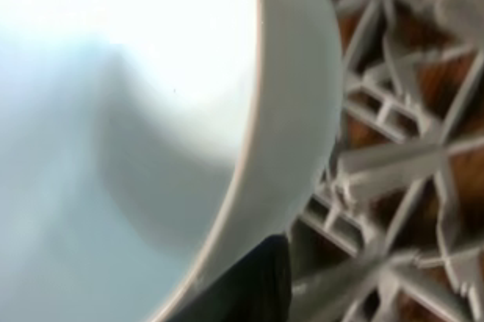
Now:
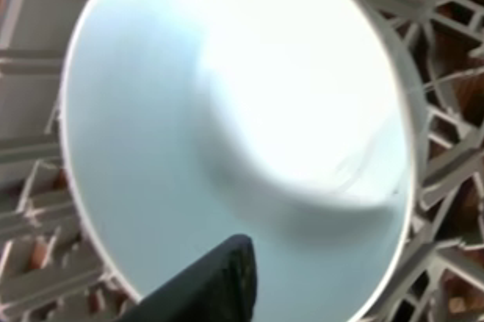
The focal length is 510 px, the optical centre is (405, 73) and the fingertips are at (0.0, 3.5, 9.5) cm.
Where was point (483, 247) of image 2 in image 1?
[440, 262]
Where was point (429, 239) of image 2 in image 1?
[382, 253]
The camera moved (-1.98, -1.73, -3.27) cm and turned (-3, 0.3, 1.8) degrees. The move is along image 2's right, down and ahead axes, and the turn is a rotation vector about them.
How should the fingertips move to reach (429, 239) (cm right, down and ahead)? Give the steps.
Same point in image 1: (382, 253)
Lens distortion: small
With the camera's turn undone = (382, 253) rotated by (3, -0.3, -1.8) degrees = (385, 224)
Disparity in x = 385 - 429 = -44 px
Pixels from centre = 385 - 405 = -20 px
Depth = (focal length * move right - pixels from centre * move ahead) / disparity = (510 * (-1.98) - (-20) * (-3.27)) / (-44) = (-1009.8 - 65.4) / (-44) = -1075.2 / (-44) = 24.4 cm
Right of the camera = (x - centre x) * depth / focal length = (429 - 405) * 24.4 / 510 = 1.1 cm
Down from the camera = (y - centre y) * depth / focal length = (239 - 73) * 24.4 / 510 = 7.9 cm
From the fingertips = (right, down, depth) - fingertips = (1.1, 7.9, 24.4) - (0.0, 3.5, 9.5) = (1.1, 4.4, 14.9) cm
Is that point where the fingertips would close? no
